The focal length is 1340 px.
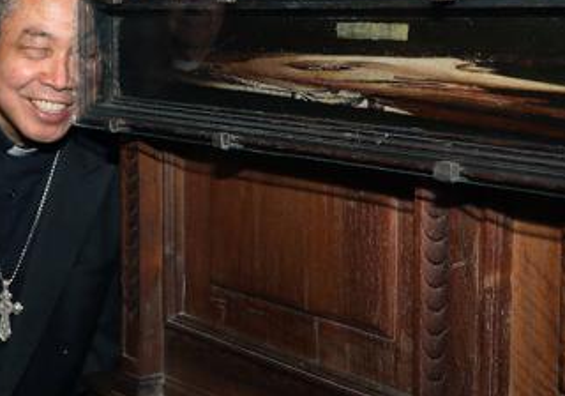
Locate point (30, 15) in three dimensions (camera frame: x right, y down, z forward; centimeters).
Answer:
(-41, -30, 221)

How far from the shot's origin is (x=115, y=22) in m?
2.12

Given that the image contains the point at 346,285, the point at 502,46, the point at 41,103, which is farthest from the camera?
the point at 41,103

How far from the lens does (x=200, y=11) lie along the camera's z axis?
191cm

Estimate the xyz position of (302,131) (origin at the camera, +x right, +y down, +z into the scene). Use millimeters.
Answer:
(26, -86, 1739)

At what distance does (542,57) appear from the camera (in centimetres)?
141

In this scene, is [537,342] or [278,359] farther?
[278,359]

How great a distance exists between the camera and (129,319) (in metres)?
2.29

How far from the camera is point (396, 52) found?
1588mm

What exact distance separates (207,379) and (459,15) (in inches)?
35.7

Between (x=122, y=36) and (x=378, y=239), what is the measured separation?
0.57 m

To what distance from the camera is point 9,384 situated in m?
2.53

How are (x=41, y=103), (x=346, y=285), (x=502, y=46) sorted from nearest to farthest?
(x=502, y=46) → (x=346, y=285) → (x=41, y=103)

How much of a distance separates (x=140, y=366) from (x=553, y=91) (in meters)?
1.09

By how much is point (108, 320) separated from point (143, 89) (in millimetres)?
755

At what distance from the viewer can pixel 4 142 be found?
8.39ft

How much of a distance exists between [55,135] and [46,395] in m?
0.61

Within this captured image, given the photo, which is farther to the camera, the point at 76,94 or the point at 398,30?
the point at 76,94

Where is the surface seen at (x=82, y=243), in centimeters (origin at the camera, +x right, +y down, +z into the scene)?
(-38, 9, 254)

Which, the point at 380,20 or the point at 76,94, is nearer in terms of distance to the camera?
the point at 380,20

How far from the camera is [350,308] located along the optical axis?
6.19 ft

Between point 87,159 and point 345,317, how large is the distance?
2.59 ft

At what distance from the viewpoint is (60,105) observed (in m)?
2.25
